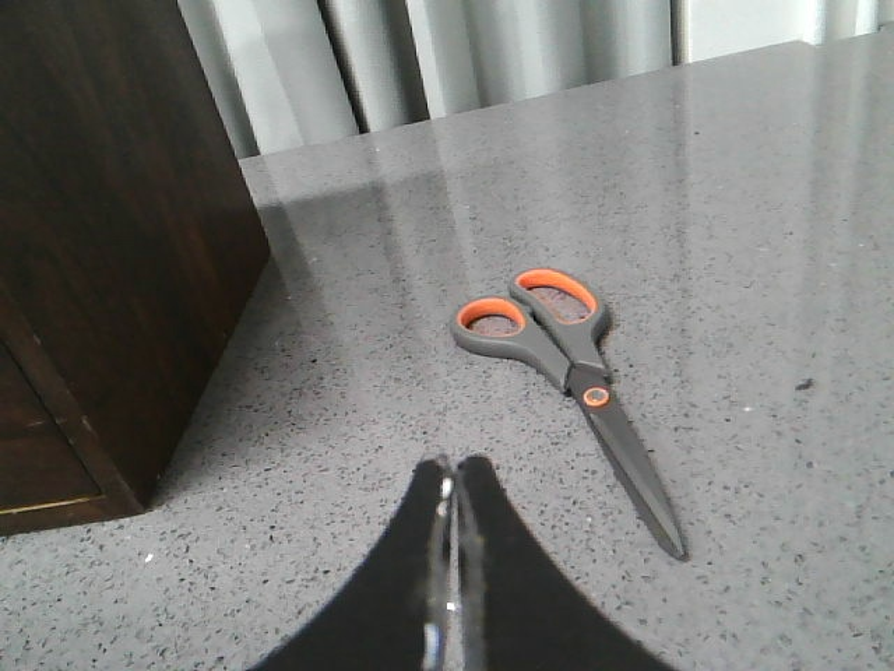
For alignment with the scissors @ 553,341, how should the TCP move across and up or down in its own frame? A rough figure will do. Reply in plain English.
Shift 5 cm to the right and 6 cm down.
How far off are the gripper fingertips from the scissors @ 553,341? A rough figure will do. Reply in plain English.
Something like 23 cm.
